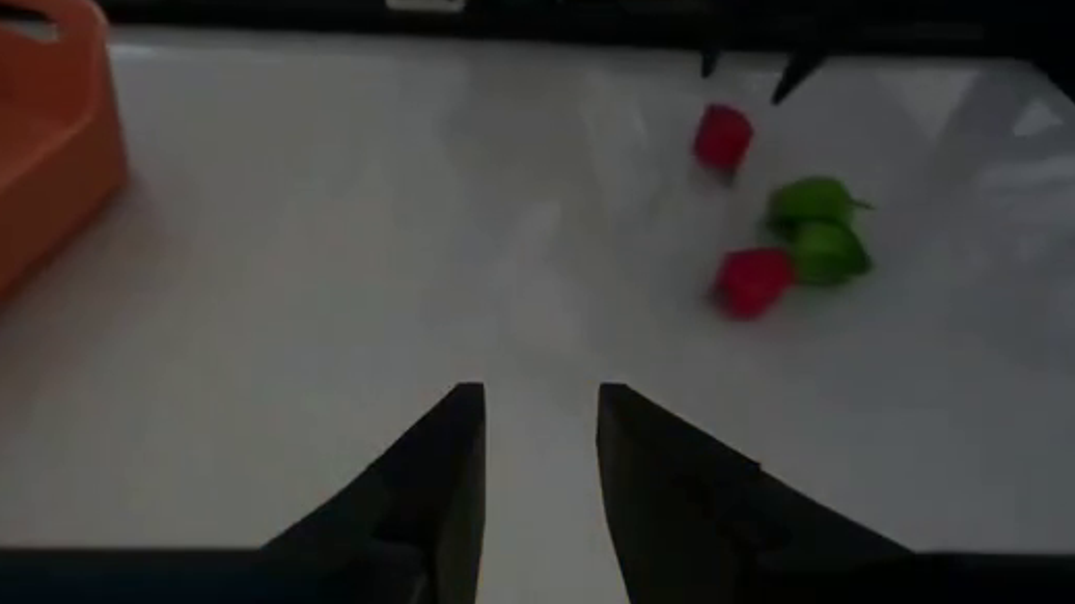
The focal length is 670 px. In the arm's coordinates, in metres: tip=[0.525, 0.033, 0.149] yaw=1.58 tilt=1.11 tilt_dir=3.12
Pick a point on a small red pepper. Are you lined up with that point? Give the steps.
Small red pepper: pixel (758, 275)
Spot straight below the gripper: below the picture
Error right in the picture ≈ 0.113 m
Error up in the picture ≈ 0.150 m
Picture right, in the arm's axes = (cos(yaw), sin(yaw)) = (cos(1.58), sin(1.58)) = (-0.009, 1.000)
Picture up, in the arm's axes = (-sin(yaw), cos(yaw)) = (-1.000, -0.009)
Move = error right × picture right + error up × picture up = 0.113 × (-0.009, 1.000) + 0.150 × (-1.000, -0.009) = (-0.151, 0.112) m
Target = tip + move = (0.525, 0.033) + (-0.151, 0.112) = (0.374, 0.145) m
Distance to move = √((-0.151)² + 0.112²) = 0.188 m
Lined up (within 0.02 m)? 0.188 ≥ 0.02, so no
